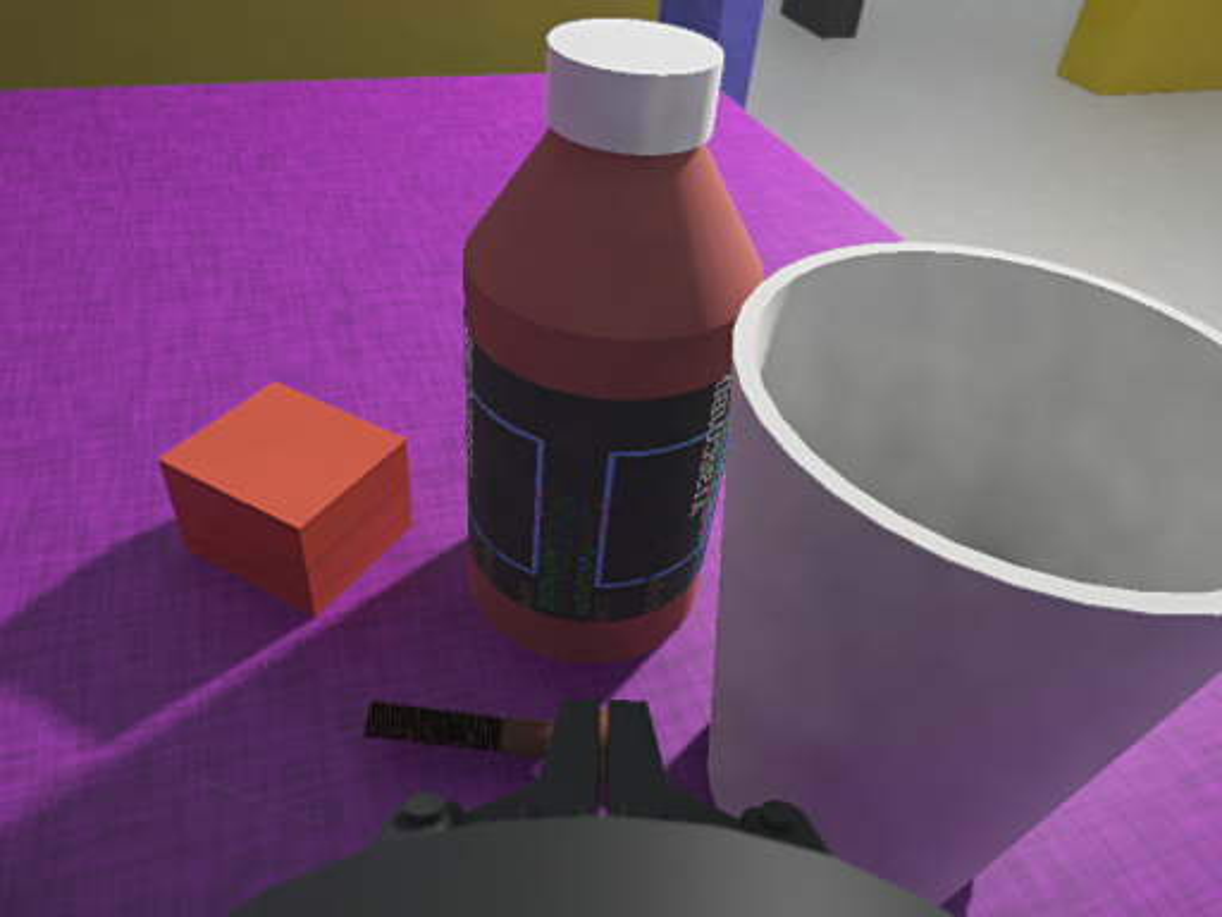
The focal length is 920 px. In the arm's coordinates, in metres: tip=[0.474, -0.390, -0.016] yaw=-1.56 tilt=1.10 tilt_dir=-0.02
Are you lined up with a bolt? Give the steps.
Bolt: at (468, 731)
Spot straight below the gripper: (580, 897)
Offset right in the image ~ -0.025 m
Offset up in the image ~ 0.028 m
Image right, in the arm's axes = (cos(yaw), sin(yaw)) = (cos(-1.56), sin(-1.56)) = (0.011, -1.000)
Image up, in the arm's axes = (-sin(yaw), cos(yaw)) = (1.000, 0.011)
Move = offset right * image right + offset up * image up = -0.025 * (0.011, -1.000) + 0.028 * (1.000, 0.011) = (0.028, 0.025) m
Target = tip + move = (0.474, -0.390) + (0.028, 0.025) = (0.502, -0.365) m
Distance to move = sqrt(0.028**2 + 0.025**2) = 0.038 m
Lined up (within 0.02 m)? 0.038 >= 0.02, so no
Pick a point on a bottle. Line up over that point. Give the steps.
Bottle: at (602, 349)
Spot straight below the gripper: (580, 897)
Offset right in the image ~ -0.004 m
Offset up in the image ~ 0.055 m
Image right, in the arm's axes = (cos(yaw), sin(yaw)) = (cos(-1.56), sin(-1.56)) = (0.011, -1.000)
Image up, in the arm's axes = (-sin(yaw), cos(yaw)) = (1.000, 0.011)
Move = offset right * image right + offset up * image up = -0.004 * (0.011, -1.000) + 0.055 * (1.000, 0.011) = (0.055, 0.005) m
Target = tip + move = (0.474, -0.390) + (0.055, 0.005) = (0.529, -0.385) m
Distance to move = sqrt(0.055**2 + 0.005**2) = 0.055 m
Lined up to begin with (within 0.02 m)? 0.055 >= 0.02, so no
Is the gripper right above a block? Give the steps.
Block: at (289, 495)
Spot straight below the gripper: (580, 897)
Offset right in the image ~ -0.071 m
Offset up in the image ~ 0.074 m
Image right, in the arm's axes = (cos(yaw), sin(yaw)) = (cos(-1.56), sin(-1.56)) = (0.011, -1.000)
Image up, in the arm's axes = (-sin(yaw), cos(yaw)) = (1.000, 0.011)
Move = offset right * image right + offset up * image up = -0.071 * (0.011, -1.000) + 0.074 * (1.000, 0.011) = (0.073, 0.072) m
Target = tip + move = (0.474, -0.390) + (0.073, 0.072) = (0.547, -0.318) m
Distance to move = sqrt(0.073**2 + 0.072**2) = 0.103 m
Lined up (within 0.02 m)? 0.103 >= 0.02, so no
